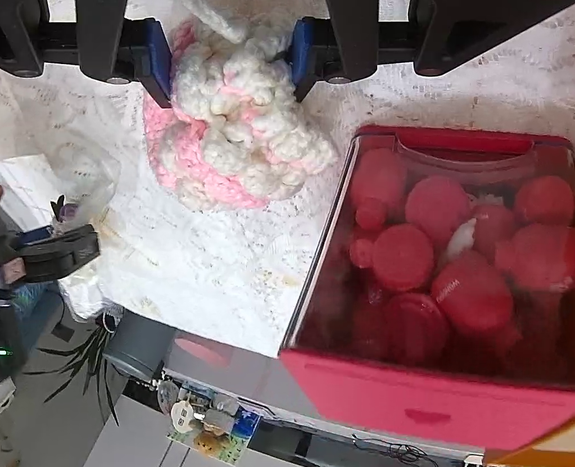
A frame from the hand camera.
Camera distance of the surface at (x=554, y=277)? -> 13.3 centimetres
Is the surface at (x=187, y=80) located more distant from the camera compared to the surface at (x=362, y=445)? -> nope
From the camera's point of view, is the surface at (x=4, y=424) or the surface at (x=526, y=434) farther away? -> the surface at (x=4, y=424)
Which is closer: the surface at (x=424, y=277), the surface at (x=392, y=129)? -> the surface at (x=424, y=277)
